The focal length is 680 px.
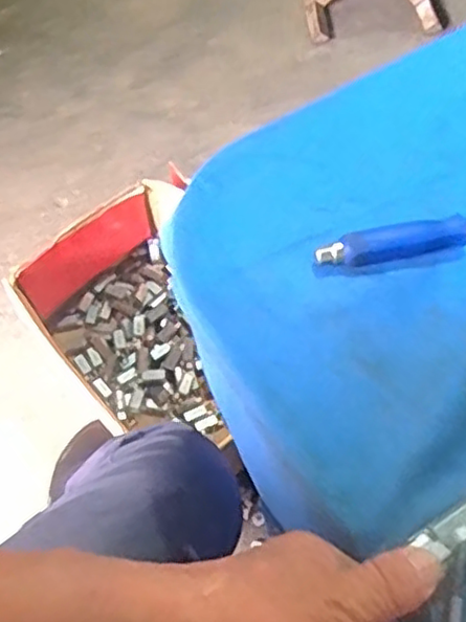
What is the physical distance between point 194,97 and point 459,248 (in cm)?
101.2

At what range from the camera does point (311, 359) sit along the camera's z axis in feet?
1.284

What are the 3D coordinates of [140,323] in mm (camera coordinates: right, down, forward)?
(-147, 18, 1076)

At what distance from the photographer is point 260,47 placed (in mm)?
1388

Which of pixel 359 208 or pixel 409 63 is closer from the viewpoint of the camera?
pixel 359 208

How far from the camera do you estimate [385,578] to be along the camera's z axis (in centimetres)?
31.3

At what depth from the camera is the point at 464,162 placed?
45.4cm

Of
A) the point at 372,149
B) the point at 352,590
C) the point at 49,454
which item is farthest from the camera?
the point at 49,454

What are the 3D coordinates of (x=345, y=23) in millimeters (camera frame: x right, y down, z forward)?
(240, -612, 1408)

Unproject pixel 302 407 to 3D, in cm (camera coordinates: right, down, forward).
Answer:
(3.7, 5.1, 37.9)

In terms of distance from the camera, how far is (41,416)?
103.7 cm

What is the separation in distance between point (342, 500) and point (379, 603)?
56 millimetres

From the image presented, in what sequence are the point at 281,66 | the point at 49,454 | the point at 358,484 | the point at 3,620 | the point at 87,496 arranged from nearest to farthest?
the point at 3,620 → the point at 358,484 → the point at 87,496 → the point at 49,454 → the point at 281,66

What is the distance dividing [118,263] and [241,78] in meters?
0.509

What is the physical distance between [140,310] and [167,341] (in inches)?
2.79

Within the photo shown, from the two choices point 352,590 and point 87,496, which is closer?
point 352,590

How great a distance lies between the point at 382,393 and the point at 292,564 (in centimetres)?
11.7

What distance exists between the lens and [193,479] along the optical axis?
53.6cm

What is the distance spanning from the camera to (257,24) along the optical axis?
1.431 metres

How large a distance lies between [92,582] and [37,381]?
81.5 centimetres

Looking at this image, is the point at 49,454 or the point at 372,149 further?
the point at 49,454

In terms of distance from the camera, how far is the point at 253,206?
16.97 inches

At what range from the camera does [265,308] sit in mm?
401
